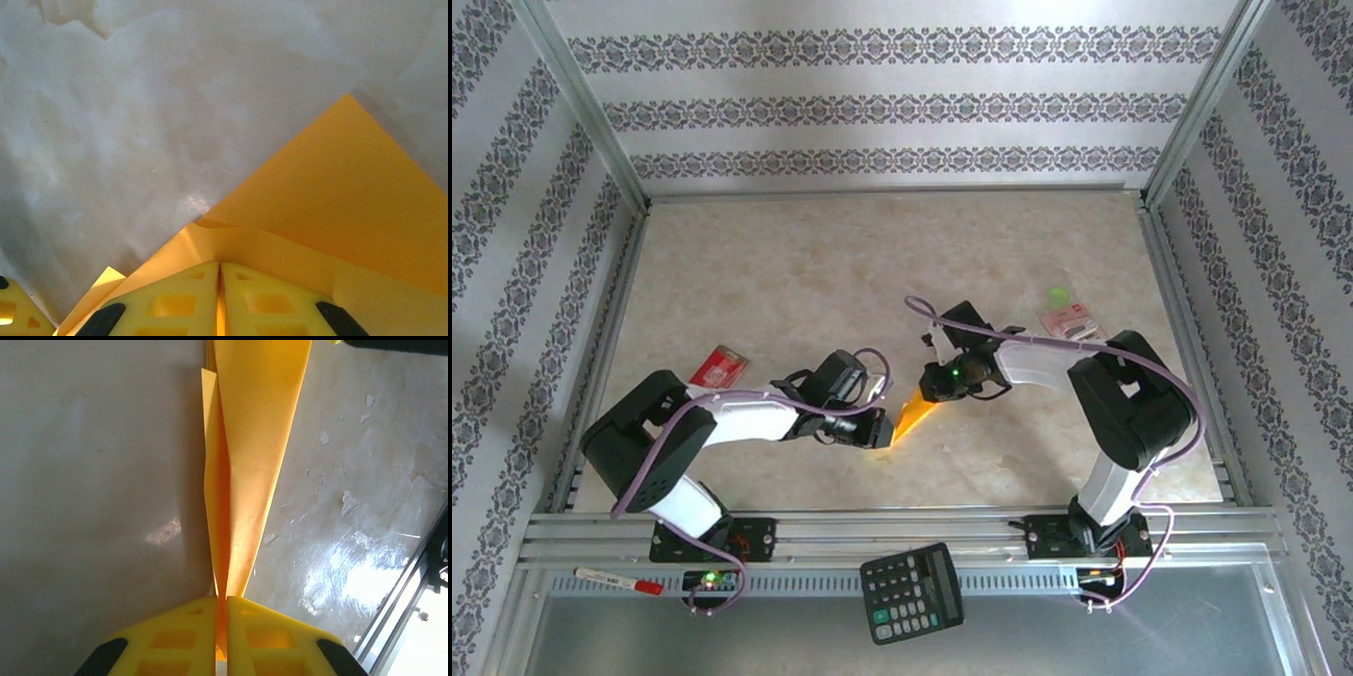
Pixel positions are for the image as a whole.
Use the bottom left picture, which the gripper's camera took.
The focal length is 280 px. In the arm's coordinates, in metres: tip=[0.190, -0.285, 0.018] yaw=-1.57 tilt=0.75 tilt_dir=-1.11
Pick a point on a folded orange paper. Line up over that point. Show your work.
Folded orange paper: pixel (252, 445)
Where the gripper would land: (210, 604)
Offset right in the picture ≈ 0.012 m
Offset up in the picture ≈ 0.056 m
Picture right, in the arm's axes = (cos(yaw), sin(yaw)) = (cos(-1.57), sin(-1.57)) = (0.001, -1.000)
Picture up, in the arm's axes = (-sin(yaw), cos(yaw)) = (1.000, 0.001)
Move = offset right * picture right + offset up * picture up = 0.012 * (0.001, -1.000) + 0.056 * (1.000, 0.001) = (0.056, -0.012) m
Target = tip + move = (0.190, -0.285) + (0.056, -0.012) = (0.246, -0.297) m
Distance to move = sqrt(0.056^2 + (-0.012)^2) = 0.057 m
Lined up before moving (within 0.02 m)? 0.057 >= 0.02, so no
